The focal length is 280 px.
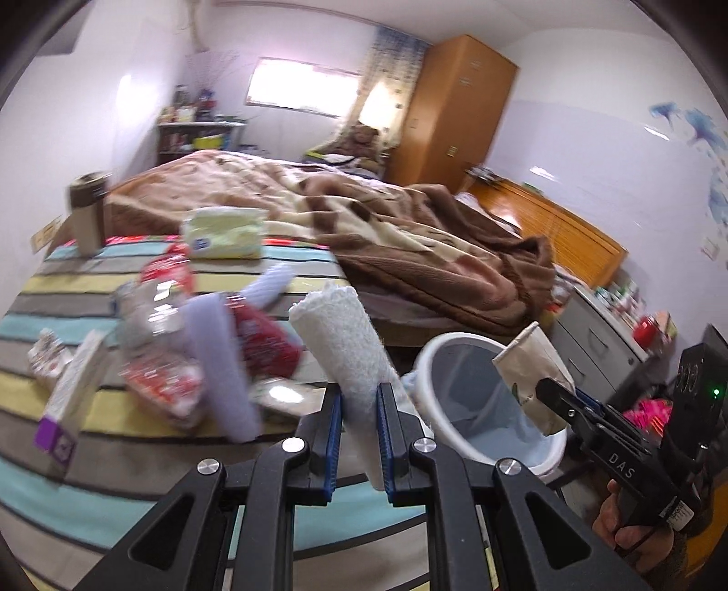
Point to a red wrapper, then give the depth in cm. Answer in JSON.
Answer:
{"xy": [269, 337], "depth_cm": 21.9}

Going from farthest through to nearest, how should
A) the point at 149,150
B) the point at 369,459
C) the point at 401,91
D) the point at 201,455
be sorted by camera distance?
1. the point at 401,91
2. the point at 149,150
3. the point at 201,455
4. the point at 369,459

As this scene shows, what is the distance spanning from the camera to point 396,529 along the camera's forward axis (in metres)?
0.170

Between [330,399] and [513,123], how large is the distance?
8.005 ft

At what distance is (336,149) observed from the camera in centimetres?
220.6

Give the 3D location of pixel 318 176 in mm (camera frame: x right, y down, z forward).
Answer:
(-155, -518, 919)

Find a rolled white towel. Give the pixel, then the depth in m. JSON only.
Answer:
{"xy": [346, 355], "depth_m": 0.112}

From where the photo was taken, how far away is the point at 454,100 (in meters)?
1.526

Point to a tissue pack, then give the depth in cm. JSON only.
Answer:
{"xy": [225, 234], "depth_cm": 38.4}

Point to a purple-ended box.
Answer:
[68,400]

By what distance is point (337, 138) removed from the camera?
214.6 cm

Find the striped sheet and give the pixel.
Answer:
[55, 314]

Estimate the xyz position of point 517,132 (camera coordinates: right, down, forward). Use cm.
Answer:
(118.5, -141.4, 152.4)

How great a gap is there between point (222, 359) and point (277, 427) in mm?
83

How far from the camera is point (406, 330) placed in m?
0.686

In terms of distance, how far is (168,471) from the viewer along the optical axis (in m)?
0.150

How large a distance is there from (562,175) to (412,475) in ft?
6.311

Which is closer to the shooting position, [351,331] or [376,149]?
[351,331]

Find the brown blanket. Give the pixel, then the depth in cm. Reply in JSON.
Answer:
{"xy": [410, 246], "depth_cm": 79.5}

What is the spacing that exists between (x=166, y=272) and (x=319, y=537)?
0.774 ft

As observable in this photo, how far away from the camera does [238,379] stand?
0.180 meters

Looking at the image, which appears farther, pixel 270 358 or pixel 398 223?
pixel 398 223

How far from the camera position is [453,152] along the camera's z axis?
180.3 centimetres
